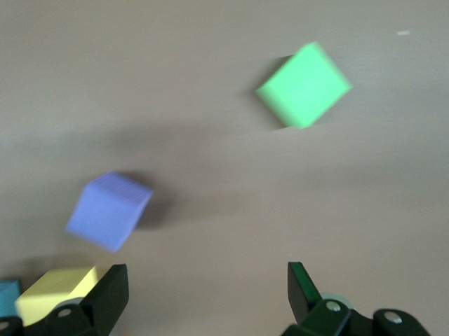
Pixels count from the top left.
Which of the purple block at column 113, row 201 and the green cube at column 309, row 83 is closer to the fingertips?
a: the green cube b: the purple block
b
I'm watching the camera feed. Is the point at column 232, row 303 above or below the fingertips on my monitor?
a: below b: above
a
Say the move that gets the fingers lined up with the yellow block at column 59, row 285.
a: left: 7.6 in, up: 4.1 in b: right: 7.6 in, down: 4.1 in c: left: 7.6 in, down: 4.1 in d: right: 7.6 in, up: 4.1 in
c
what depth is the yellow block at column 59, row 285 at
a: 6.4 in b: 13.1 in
b
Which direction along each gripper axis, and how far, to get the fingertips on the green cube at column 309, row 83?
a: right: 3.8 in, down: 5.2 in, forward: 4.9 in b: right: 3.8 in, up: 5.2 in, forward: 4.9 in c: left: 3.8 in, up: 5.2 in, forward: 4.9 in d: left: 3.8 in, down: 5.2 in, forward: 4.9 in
b
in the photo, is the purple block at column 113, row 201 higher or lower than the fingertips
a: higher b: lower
a
